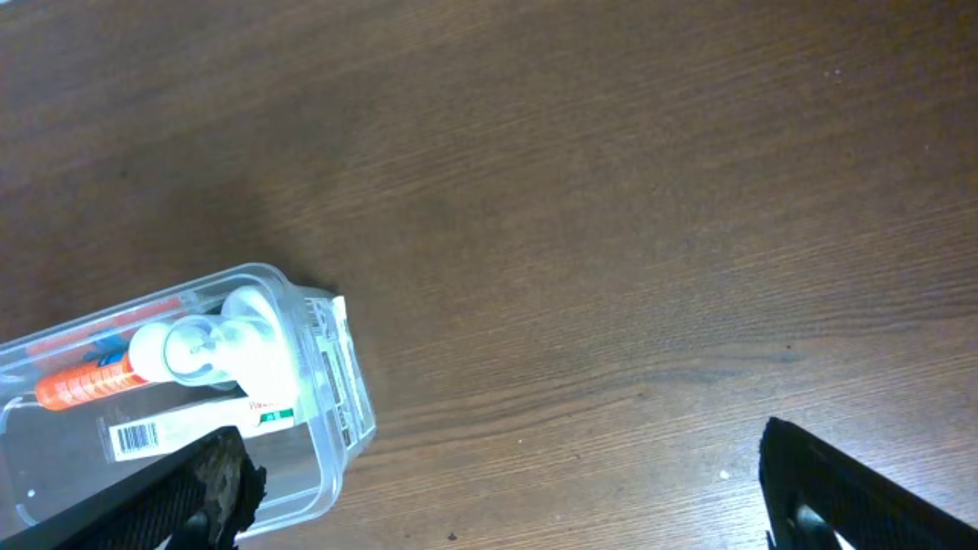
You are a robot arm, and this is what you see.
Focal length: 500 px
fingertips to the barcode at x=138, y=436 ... 31 centimeters
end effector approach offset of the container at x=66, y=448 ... 21 centimeters
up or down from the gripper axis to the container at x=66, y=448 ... Down
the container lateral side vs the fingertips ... Left
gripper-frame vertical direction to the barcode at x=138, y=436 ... Down
